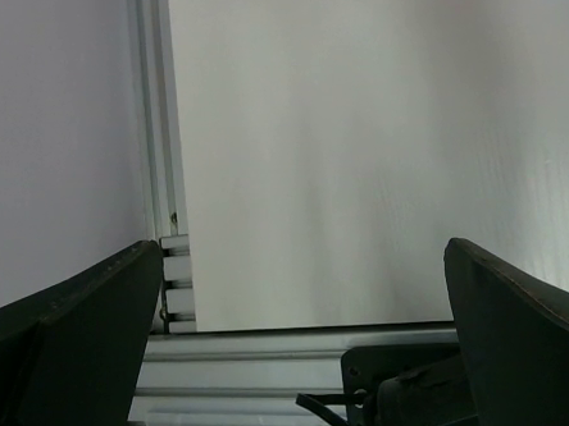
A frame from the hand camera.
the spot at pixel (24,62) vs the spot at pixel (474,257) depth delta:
28 cm
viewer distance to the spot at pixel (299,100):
40 cm
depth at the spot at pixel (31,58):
40 cm
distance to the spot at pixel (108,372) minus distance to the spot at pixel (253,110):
-30 cm
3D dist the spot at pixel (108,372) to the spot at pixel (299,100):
32 cm
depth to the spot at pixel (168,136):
47 cm
